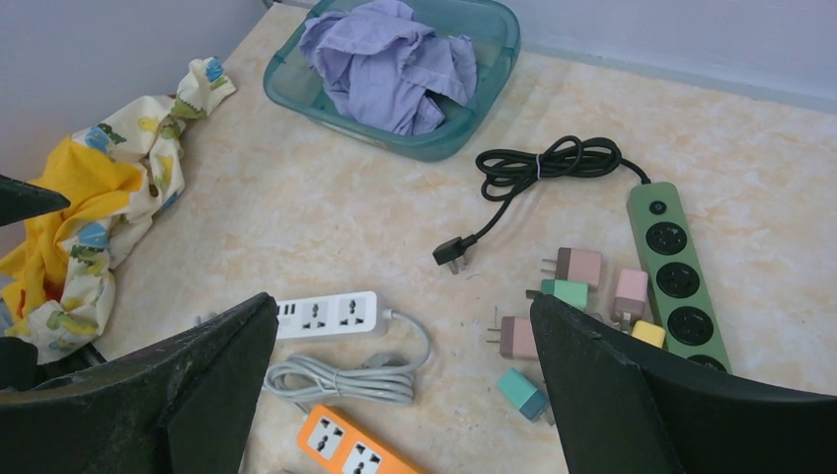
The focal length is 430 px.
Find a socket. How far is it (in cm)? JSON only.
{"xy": [336, 316], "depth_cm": 50.5}
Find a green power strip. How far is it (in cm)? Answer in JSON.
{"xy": [678, 291], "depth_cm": 40.5}
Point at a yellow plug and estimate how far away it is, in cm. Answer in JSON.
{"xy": [646, 328], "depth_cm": 39.3}
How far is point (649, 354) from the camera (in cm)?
8.8
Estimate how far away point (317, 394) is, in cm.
47.2
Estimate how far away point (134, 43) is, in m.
0.746
